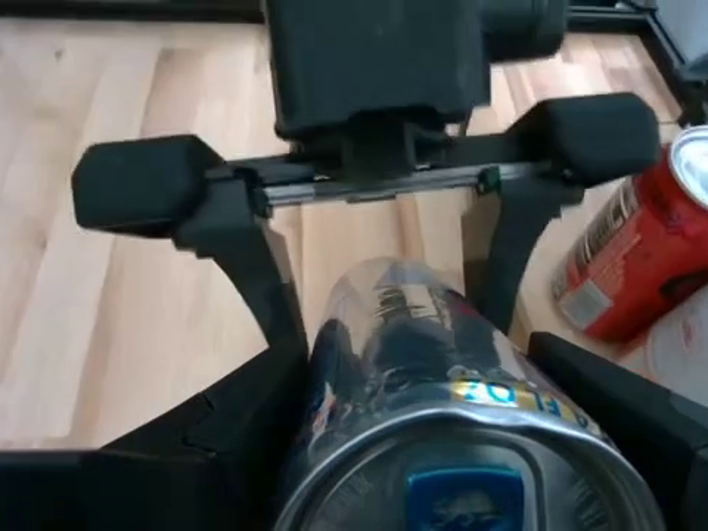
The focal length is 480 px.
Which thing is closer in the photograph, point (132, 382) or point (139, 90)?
point (132, 382)

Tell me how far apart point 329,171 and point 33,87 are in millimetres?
412

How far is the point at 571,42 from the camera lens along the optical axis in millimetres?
515

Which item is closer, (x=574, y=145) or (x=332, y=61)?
(x=332, y=61)

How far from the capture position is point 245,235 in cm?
15.2

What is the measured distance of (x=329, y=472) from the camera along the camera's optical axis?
0.198ft

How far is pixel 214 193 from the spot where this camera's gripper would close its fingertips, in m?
0.087

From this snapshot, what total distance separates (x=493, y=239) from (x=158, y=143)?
11.1cm

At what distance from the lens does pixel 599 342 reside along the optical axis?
0.900 ft

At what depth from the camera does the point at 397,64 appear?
107mm

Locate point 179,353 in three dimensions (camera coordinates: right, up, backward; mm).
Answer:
(-114, -58, -318)

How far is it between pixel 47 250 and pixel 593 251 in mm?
366

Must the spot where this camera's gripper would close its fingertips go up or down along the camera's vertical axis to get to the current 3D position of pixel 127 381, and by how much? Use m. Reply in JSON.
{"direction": "down", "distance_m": 0.054}

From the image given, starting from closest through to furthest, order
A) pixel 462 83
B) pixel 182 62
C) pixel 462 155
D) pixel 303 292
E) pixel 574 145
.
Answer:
pixel 462 83 < pixel 574 145 < pixel 462 155 < pixel 303 292 < pixel 182 62

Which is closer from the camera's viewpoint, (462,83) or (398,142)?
(462,83)

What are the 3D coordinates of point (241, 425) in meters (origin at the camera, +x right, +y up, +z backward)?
(-0.016, -0.022, -0.067)

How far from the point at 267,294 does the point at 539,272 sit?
0.210 metres

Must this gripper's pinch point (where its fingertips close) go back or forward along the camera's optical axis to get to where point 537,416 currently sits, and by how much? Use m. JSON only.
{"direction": "back", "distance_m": 0.048}

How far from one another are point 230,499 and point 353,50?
0.301 feet

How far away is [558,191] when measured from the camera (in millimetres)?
151

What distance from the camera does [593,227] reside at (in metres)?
0.252

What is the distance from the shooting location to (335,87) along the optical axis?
0.363 ft

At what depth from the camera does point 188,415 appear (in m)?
0.068

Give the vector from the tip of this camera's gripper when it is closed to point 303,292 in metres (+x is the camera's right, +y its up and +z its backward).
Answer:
(-0.053, -0.001, -0.236)

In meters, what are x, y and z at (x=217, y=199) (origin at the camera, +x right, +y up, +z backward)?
(-0.043, 0.021, -0.152)

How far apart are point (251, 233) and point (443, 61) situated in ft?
0.256

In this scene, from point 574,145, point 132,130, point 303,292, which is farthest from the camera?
point 132,130
